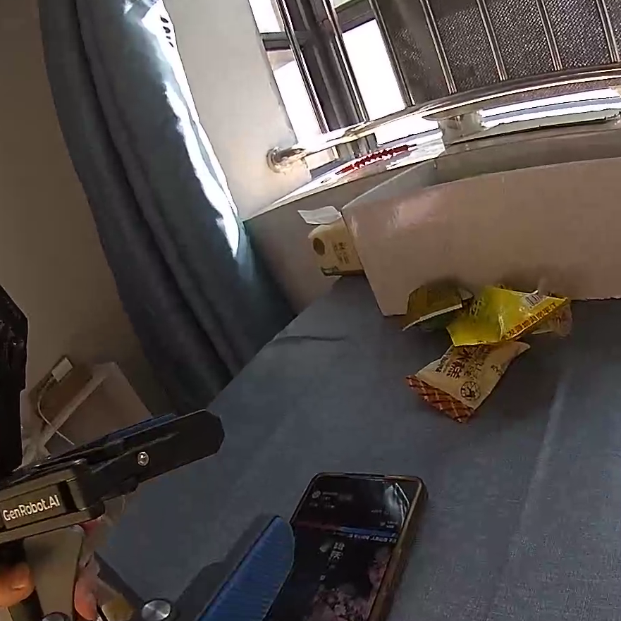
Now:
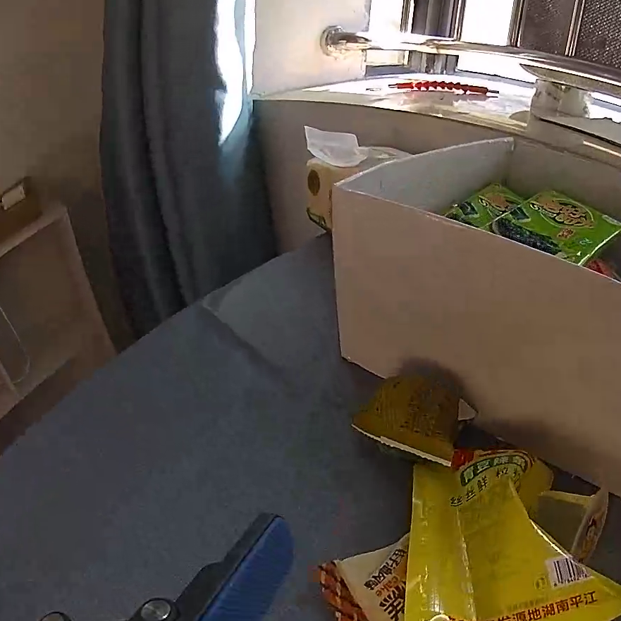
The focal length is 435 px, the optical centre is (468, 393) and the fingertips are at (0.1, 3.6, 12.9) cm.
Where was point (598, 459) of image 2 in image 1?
[550, 279]
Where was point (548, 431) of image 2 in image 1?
[514, 279]
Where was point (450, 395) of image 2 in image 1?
[451, 285]
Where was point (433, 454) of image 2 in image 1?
[450, 306]
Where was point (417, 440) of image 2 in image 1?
[439, 306]
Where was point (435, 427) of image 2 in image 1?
[446, 295]
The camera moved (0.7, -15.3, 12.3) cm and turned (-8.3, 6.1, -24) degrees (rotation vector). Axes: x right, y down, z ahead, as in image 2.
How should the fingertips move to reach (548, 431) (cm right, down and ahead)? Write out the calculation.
In image 1: (514, 279)
Lens distortion: small
With the camera's turn undone = (514, 279) rotated by (8.3, -6.1, 24) degrees = (527, 233)
Shift in y = 233 - 431 = -198 px
Pixels from centre = 233 - 393 = -160 px
Depth = (focal length * move down - pixels from centre * move ahead) / shift = (435 * (-15.3) - (-160) * 12.3) / (-198) = (-6655.5 - (-1968)) / (-198) = -4687.5 / (-198) = 23.7 cm
Right of the camera = (x - centre x) * depth / focal length = (548 - 468) * 23.7 / 435 = 4.4 cm
Down from the camera = (y - centre y) * depth / focal length = (431 - 393) * 23.7 / 435 = 2.1 cm
From the fingertips = (right, down, depth) - fingertips = (4.4, 2.1, 23.7) - (0.1, 3.6, 12.9) = (4.3, -1.5, 10.8) cm
Between the fingers? no
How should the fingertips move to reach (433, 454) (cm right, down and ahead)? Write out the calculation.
In image 1: (450, 306)
Lens distortion: small
With the camera's turn undone = (450, 306) rotated by (8.3, -6.1, 24) degrees = (455, 230)
Shift in y = 230 - 454 = -224 px
Pixels from centre = 230 - 393 = -163 px
Depth = (focal length * move down - pixels from centre * move ahead) / shift = (435 * (-15.3) - (-163) * 12.3) / (-224) = (-6655.5 - (-2004.9)) / (-224) = -4650.6 / (-224) = 20.8 cm
Right of the camera = (x - centre x) * depth / focal length = (433 - 468) * 20.8 / 435 = -1.7 cm
Down from the camera = (y - centre y) * depth / focal length = (454 - 393) * 20.8 / 435 = 2.9 cm
From the fingertips = (right, down, depth) - fingertips = (-1.7, 2.9, 20.8) - (0.1, 3.6, 12.9) = (-1.8, -0.7, 7.9) cm
Between the fingers? no
